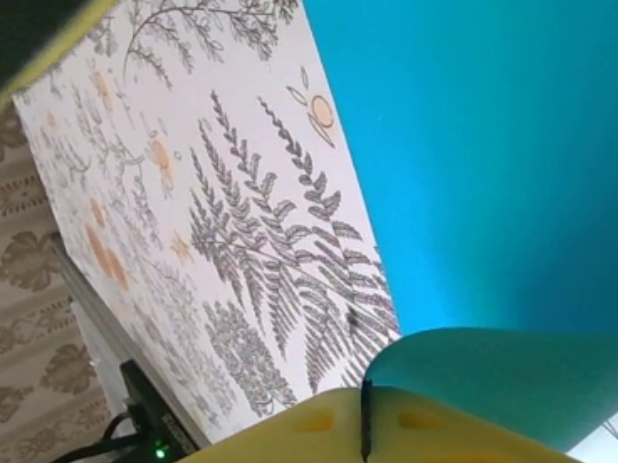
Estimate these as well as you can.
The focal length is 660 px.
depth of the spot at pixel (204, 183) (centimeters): 22.6
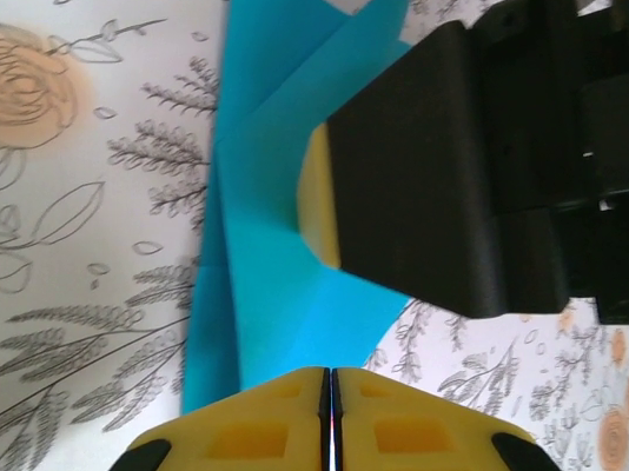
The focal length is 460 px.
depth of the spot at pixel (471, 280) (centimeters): 8.6
